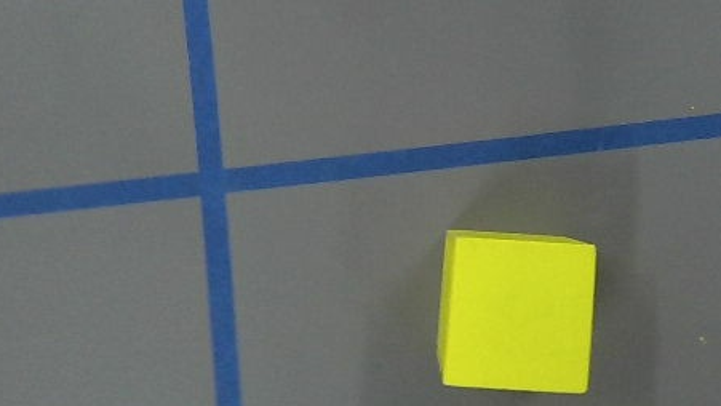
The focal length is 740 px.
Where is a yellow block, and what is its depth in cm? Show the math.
Position in the image: (518, 291)
Opposite edges: (511, 389), (522, 235)
Span in pixels = sqrt((522 - 511)**2 + (389 - 235)**2) = 154 px
Physical span ~ 5.2 cm
Distance from the camera = focal length * physical span / span in pixels = 740 * 5.2 / 154 = 25.0 cm
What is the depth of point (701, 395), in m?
0.302
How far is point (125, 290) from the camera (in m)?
0.294
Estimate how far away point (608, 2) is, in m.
0.305
